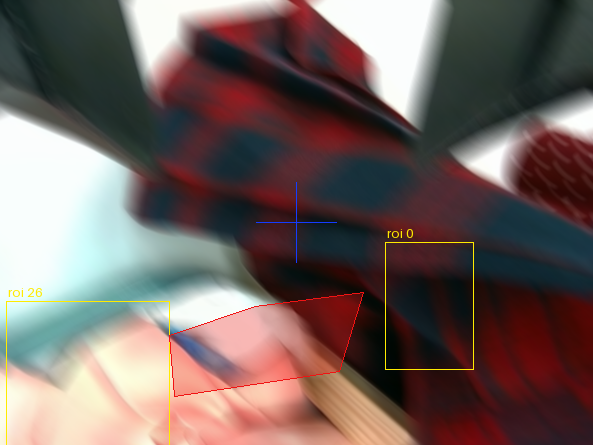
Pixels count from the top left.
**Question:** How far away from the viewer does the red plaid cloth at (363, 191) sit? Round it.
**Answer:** 21 centimeters

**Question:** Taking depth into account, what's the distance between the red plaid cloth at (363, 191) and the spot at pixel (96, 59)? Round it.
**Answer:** 14 centimeters

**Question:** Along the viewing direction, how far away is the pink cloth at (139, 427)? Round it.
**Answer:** 29 centimeters

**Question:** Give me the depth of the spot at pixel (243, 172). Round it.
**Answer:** 25 centimeters

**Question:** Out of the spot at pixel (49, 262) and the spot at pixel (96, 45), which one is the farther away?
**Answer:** the spot at pixel (49, 262)

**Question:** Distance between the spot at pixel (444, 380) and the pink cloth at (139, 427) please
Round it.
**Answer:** 20 centimeters

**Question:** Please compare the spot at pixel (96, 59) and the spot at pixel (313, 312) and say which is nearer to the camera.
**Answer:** the spot at pixel (96, 59)

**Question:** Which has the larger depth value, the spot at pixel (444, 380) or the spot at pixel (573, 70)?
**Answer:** the spot at pixel (444, 380)

